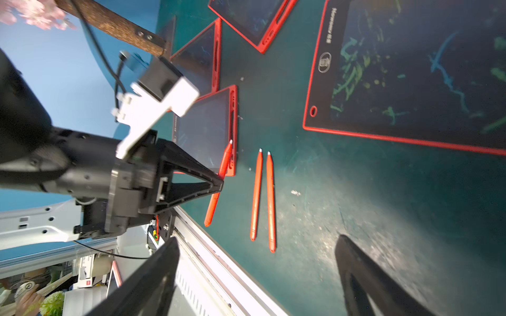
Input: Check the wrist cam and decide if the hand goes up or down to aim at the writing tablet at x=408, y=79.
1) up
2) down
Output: 1
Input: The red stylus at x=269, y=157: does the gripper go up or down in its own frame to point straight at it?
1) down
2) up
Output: 1
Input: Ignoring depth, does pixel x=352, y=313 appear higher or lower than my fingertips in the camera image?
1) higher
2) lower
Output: 2
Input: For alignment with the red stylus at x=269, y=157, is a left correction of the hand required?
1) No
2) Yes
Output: 1
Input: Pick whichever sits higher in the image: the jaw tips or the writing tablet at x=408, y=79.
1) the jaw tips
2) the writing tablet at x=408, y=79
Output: 2
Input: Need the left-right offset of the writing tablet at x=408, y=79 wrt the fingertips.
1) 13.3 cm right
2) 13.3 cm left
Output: 1
